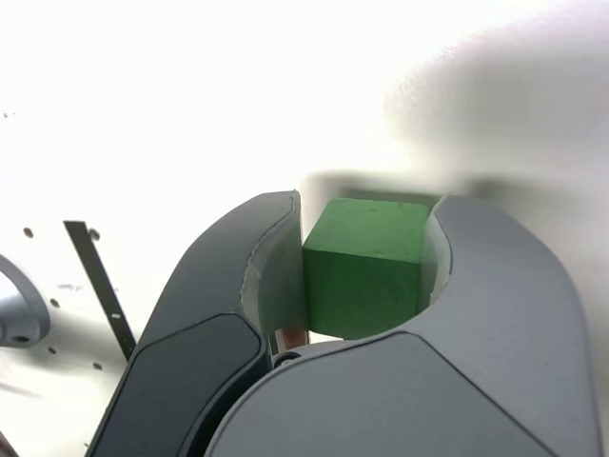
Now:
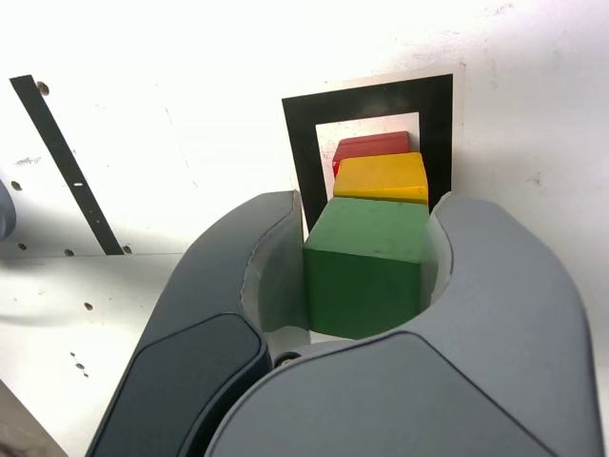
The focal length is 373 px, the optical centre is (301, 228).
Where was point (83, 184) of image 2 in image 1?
[120, 315]
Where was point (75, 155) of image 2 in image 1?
[116, 292]
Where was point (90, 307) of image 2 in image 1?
hidden
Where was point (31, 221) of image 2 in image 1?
[64, 332]
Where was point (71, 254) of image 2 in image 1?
[99, 368]
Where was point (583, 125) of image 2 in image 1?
out of view
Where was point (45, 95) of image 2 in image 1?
[95, 240]
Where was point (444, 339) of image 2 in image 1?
on the gripper
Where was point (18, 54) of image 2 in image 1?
[75, 205]
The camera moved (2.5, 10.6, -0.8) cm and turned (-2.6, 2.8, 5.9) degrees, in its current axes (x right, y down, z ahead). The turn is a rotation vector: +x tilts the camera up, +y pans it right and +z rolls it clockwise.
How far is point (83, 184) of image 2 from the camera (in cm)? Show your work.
Same point in image 1: (120, 315)
Lens distortion: small
Corrected for the turn = (120, 315) rotated by (2.6, -2.8, -5.9) degrees = (108, 319)
Disparity in y = 319 - 184 = 135 px
Pixels from centre = 319 - 228 = 91 px
Depth = (focal length * move down - pixels from centre * move ahead) / disparity = (373 * 10.6 - 91 * (-0.8)) / 135 = (3953.8 - (-72.8)) / 135 = 4026.6 / 135 = 29.8 cm
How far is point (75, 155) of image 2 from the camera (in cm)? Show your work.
Same point in image 1: (116, 292)
Lens distortion: small
Corrected for the turn = (116, 292) rotated by (2.6, -2.8, -5.9) degrees = (101, 296)
Disparity in y = 296 - 155 = 141 px
Pixels from centre = 296 - 228 = 68 px
Depth = (focal length * move down - pixels from centre * move ahead) / disparity = (373 * 10.6 - 68 * (-0.8)) / 141 = (3953.8 - (-54.4)) / 141 = 4008.2 / 141 = 28.4 cm
